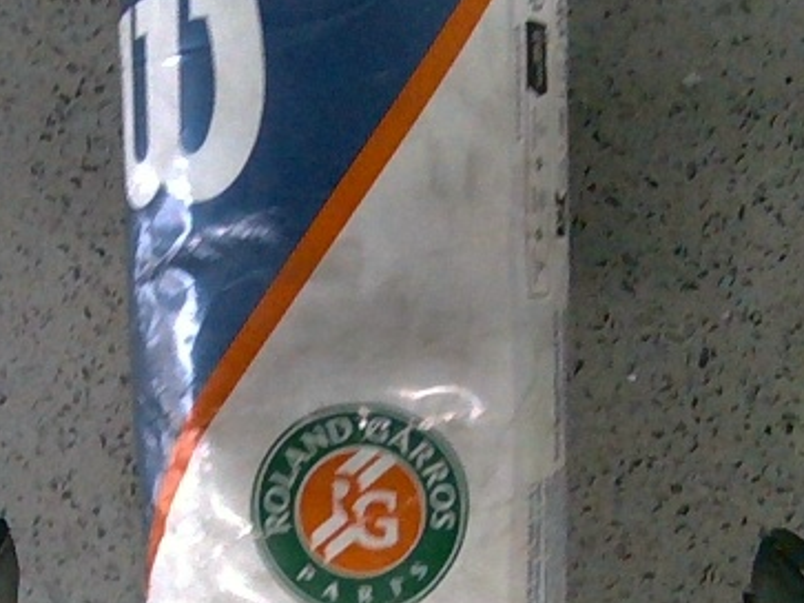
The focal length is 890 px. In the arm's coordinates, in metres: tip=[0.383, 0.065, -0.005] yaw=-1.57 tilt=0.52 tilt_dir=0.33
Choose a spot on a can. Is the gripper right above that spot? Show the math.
Can: pixel (342, 32)
Where the gripper would land: (376, 519)
Gap right in the image ≈ -0.005 m
Gap up in the image ≈ 0.062 m
Image right, in the arm's axes = (cos(yaw), sin(yaw)) = (cos(-1.57), sin(-1.57)) = (0.001, -1.000)
Image up, in the arm's axes = (-sin(yaw), cos(yaw)) = (1.000, 0.001)
Move = gap right · image right + gap up · image up = -0.005 · (0.001, -1.000) + 0.062 · (1.000, 0.001) = (0.062, 0.005) m
Target = tip + move = (0.383, 0.065) + (0.062, 0.005) = (0.445, 0.070) m
Length of the move = √(0.062² + 0.005²) = 0.062 m
Lined up (within 0.02 m)? 0.062 ≥ 0.02, so no
